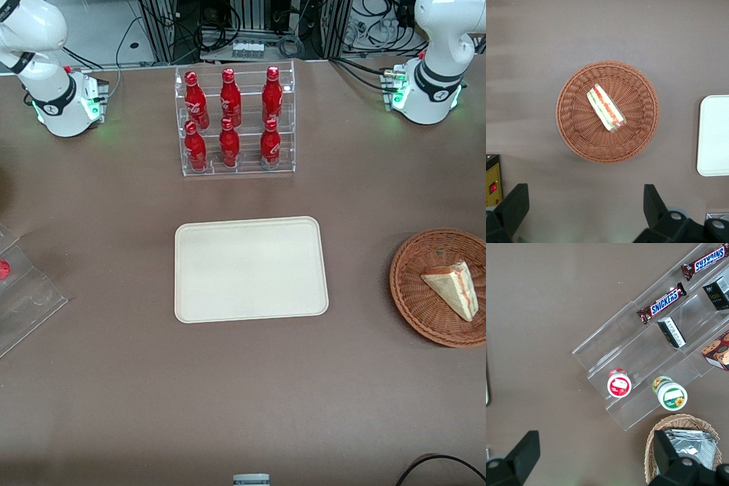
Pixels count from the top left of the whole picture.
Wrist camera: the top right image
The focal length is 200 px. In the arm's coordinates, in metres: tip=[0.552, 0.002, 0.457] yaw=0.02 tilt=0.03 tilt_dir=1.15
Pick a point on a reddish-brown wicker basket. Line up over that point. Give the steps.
Reddish-brown wicker basket: pixel (575, 132)
Going straight down, the gripper lands at: (595, 120)
Gap right in the picture ≈ -0.063 m
Gap up in the picture ≈ -0.034 m
Picture right, in the arm's axes = (cos(yaw), sin(yaw)) = (cos(0.02), sin(0.02)) = (1.000, 0.020)
Picture up, in the arm's axes = (-sin(yaw), cos(yaw)) = (-0.020, 1.000)
Move = gap right * picture right + gap up * picture up = -0.063 * (1.000, 0.020) + (-0.034) * (-0.020, 1.000) = (-0.062, -0.035) m
Target = tip + move = (0.552, 0.002) + (-0.062, -0.035) = (0.490, -0.033) m
Distance to move = sqrt((-0.062)^2 + (-0.035)^2) = 0.071 m
Lined up before moving (within 0.02 m)? 0.071 >= 0.02, so no
